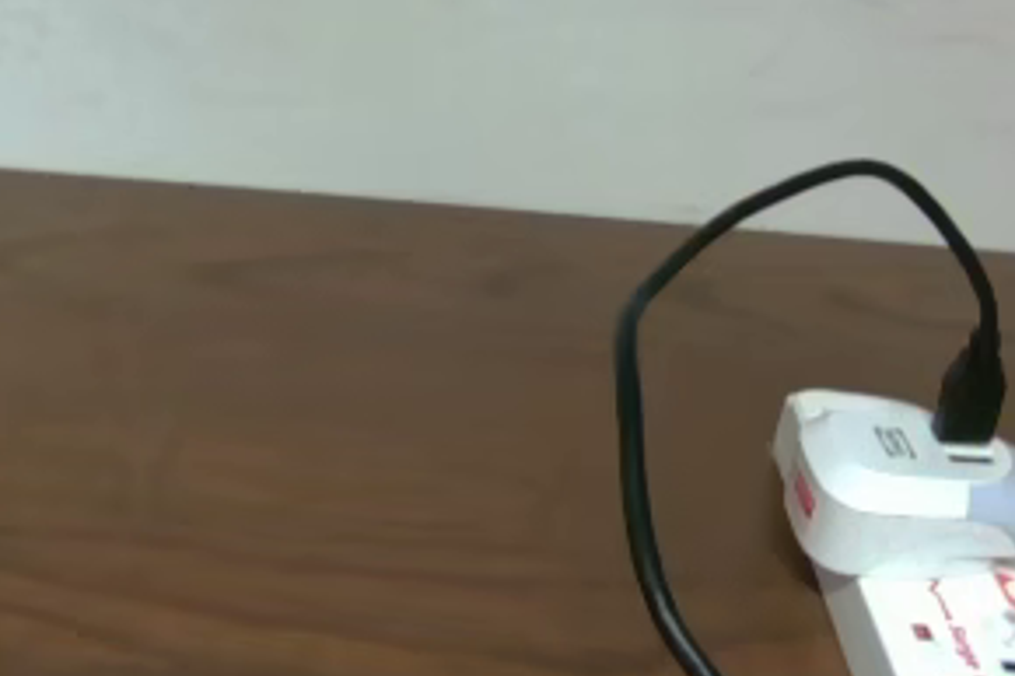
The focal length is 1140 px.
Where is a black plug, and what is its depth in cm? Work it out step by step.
Location: (967, 408)
Opposite edges: (960, 443), (987, 335)
Apparent span = √((987 − 960)² + (443 − 335)²) = 111 px
Physical span ≈ 3.4 cm
Depth = focal length × physical span / apparent span = 1140 × 3.4 / 111 = 34.9 cm
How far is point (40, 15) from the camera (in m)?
0.574
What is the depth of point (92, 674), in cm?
32.0
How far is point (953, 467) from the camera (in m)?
0.332
